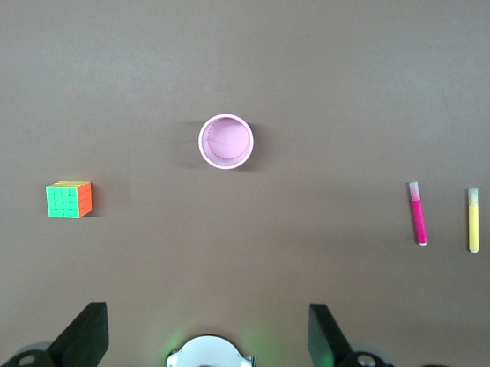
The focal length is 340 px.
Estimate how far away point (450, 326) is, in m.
0.723
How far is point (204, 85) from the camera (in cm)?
63.3
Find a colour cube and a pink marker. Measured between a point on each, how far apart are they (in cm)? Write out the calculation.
Colour cube: at (70, 197), depth ≈ 62.9 cm
Pink marker: at (414, 188), depth ≈ 65.8 cm
Gap in the image plane ≈ 65.4 cm
Depth gap = 65.8 - 62.9 = 2.9 cm
Distance = sqrt(gap in the image plane^2 + depth gap^2) = sqrt(65.4^2 + 2.9^2) = 65.5 cm
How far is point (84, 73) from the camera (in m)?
0.635
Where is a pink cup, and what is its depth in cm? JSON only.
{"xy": [226, 142], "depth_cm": 64.6}
